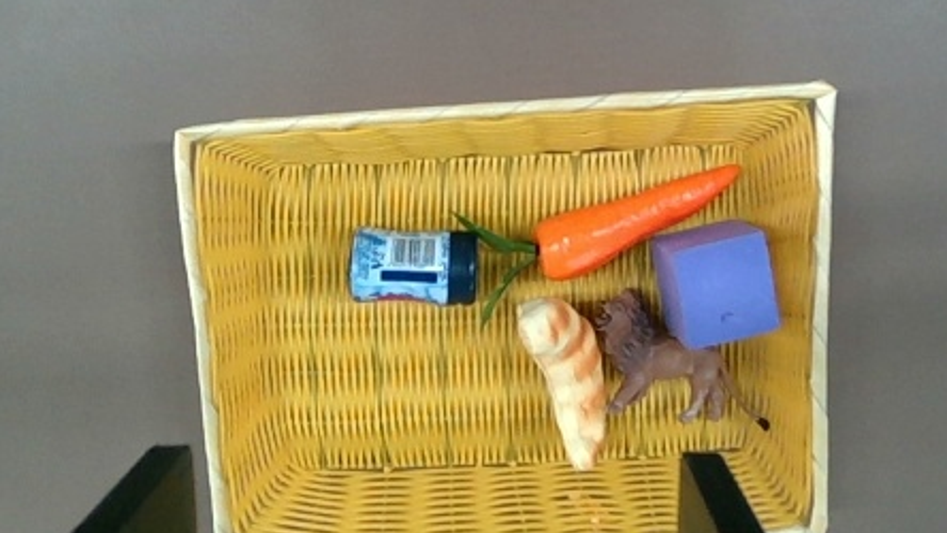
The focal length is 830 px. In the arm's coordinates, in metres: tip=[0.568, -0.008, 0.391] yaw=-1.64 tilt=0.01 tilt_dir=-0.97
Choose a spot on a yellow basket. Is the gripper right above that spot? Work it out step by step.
Yellow basket: at (382, 433)
Where the gripper would land: (473, 198)
Gap right in the image ≈ -0.064 m
Gap up in the image ≈ -0.160 m
Image right, in the arm's axes = (cos(yaw), sin(yaw)) = (cos(-1.64), sin(-1.64)) = (-0.069, -0.998)
Image up, in the arm's axes = (-sin(yaw), cos(yaw)) = (0.998, -0.069)
Move = gap right · image right + gap up · image up = -0.064 · (-0.069, -0.998) + (-0.160) · (0.998, -0.069) = (-0.155, 0.075) m
New position = tip + move = (0.568, -0.008) + (-0.155, 0.075) = (0.413, 0.067) m
Distance to move = √((-0.155)² + 0.075²) = 0.172 m
Lined up (within 0.02 m)? 0.172 ≥ 0.02, so no
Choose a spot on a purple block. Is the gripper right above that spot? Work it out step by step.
Purple block: at (715, 273)
Where the gripper would land: (473, 198)
Gap right in the image ≈ 0.144 m
Gap up in the image ≈ -0.039 m
Image right, in the arm's axes = (cos(yaw), sin(yaw)) = (cos(-1.64), sin(-1.64)) = (-0.069, -0.998)
Image up, in the arm's axes = (-sin(yaw), cos(yaw)) = (0.998, -0.069)
Move = gap right · image right + gap up · image up = 0.144 · (-0.069, -0.998) + (-0.039) · (0.998, -0.069) = (-0.049, -0.141) m
New position = tip + move = (0.568, -0.008) + (-0.049, -0.141) = (0.519, -0.149) m
Distance to move = √((-0.049)² + (-0.141)²) = 0.149 m
Lined up (within 0.02 m)? 0.149 ≥ 0.02, so no
